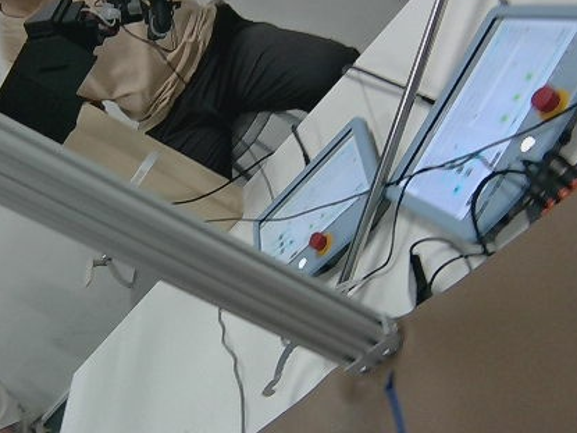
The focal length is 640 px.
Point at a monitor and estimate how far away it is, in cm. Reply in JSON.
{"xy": [530, 49], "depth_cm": 77.8}
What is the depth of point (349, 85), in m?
1.21
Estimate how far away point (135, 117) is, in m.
1.76
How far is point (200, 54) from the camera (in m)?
1.66
